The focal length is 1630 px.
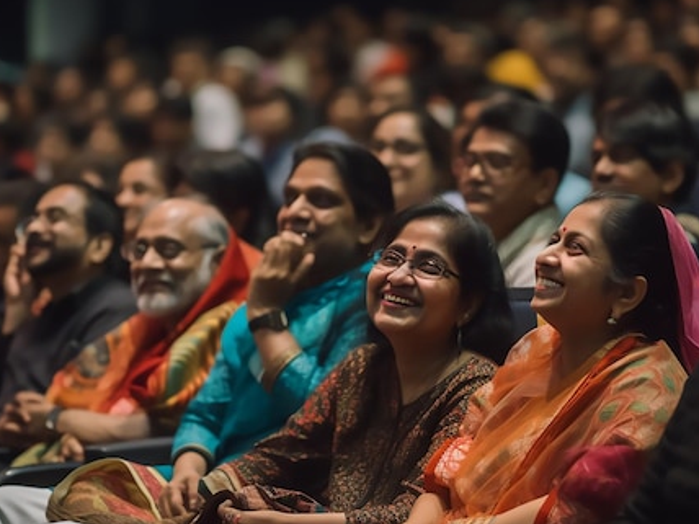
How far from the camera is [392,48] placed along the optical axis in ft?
26.5

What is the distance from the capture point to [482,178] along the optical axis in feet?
12.3

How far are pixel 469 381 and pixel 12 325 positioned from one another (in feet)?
5.41

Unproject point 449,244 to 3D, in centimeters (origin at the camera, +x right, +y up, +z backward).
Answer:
(18, 3, -285)

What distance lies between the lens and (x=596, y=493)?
232cm

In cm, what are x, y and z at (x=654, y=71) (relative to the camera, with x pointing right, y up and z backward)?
(84, 52, -446)

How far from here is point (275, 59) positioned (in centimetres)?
920

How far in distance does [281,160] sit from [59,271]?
2.33 meters

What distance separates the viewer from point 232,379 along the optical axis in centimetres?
339

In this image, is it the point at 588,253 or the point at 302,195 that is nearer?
the point at 588,253

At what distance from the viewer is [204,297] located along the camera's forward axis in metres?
3.62

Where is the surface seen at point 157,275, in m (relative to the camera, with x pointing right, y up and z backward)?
(-0.42, -0.03, -3.61)

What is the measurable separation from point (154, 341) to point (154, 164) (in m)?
1.03

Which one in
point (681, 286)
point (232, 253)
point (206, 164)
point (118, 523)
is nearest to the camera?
point (681, 286)

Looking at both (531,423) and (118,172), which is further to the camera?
(118,172)

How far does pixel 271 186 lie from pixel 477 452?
351cm

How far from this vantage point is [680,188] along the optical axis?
3797 mm

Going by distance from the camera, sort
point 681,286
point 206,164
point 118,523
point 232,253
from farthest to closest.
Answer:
point 206,164, point 232,253, point 118,523, point 681,286

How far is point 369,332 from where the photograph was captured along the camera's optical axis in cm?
303

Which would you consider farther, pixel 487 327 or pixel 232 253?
pixel 232 253

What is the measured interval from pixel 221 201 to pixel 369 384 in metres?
1.55

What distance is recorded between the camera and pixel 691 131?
4025mm

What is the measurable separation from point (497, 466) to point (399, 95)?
10.7 ft
